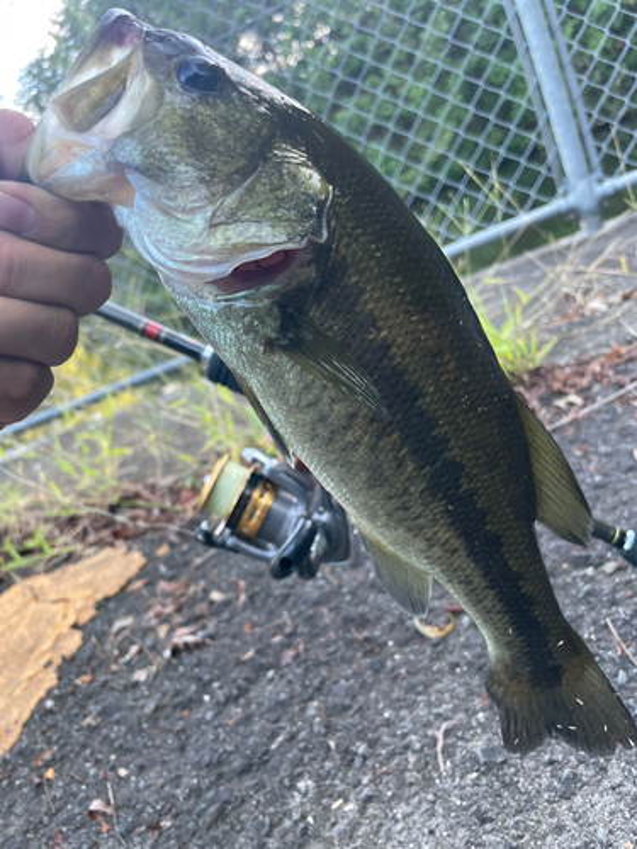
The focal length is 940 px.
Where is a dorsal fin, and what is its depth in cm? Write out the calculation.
Location: (556, 484)
Edges: (520, 399), (580, 544)
Span in the image = sqrt((580 - 520)^2 + (544 - 399)^2) = 157 px
Real span: about 5.2 cm
Depth = focal length * real span / span in the image = 940 * 5.2 / 157 = 31.1 cm
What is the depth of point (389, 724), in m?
0.403
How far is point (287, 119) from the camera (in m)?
0.289
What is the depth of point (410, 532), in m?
0.310
